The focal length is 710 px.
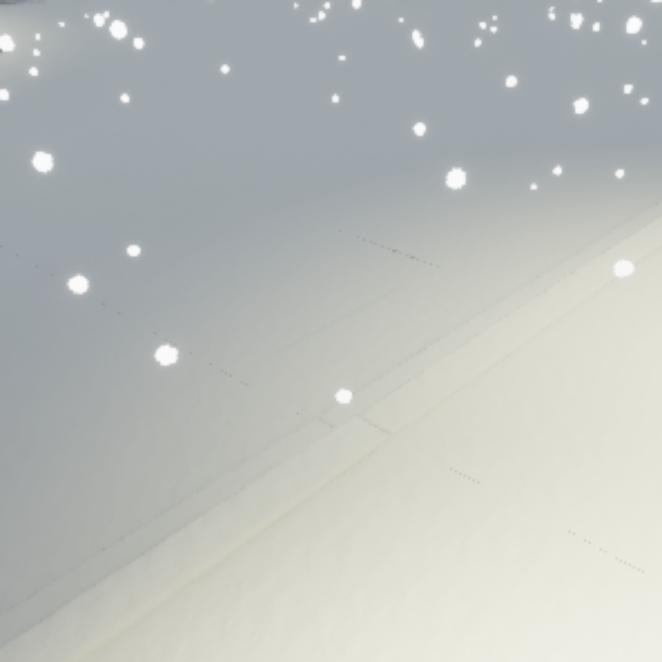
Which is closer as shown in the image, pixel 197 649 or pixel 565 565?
pixel 197 649

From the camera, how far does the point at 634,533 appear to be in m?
4.17

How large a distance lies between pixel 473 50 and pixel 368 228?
11.3m

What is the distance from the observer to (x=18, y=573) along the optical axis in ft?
13.6

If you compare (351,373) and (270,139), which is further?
(270,139)

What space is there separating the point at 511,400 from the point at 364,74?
40.0ft

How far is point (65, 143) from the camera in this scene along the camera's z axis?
11814mm

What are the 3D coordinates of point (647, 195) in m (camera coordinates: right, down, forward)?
(4.20, -1.71, 10.07)

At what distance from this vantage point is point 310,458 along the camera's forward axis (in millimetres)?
4700

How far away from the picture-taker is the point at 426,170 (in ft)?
35.6

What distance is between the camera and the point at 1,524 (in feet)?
14.8

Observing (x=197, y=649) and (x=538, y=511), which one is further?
(x=538, y=511)

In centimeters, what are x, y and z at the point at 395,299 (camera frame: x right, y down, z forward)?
(64, -26, 737)

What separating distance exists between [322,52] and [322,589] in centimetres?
1627

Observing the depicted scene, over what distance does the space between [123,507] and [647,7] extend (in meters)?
25.1

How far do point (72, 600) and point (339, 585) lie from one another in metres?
1.46

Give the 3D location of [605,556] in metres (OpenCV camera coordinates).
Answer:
(1.60, 1.32, 4.01)

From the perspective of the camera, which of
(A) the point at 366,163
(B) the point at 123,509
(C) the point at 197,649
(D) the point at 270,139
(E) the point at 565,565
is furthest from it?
(D) the point at 270,139

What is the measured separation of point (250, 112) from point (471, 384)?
30.5ft

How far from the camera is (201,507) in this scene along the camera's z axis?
457 centimetres

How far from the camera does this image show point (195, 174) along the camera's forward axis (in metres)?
10.6

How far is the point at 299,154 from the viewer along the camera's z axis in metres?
11.4

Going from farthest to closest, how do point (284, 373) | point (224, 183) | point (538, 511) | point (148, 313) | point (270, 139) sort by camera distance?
point (270, 139)
point (224, 183)
point (148, 313)
point (284, 373)
point (538, 511)
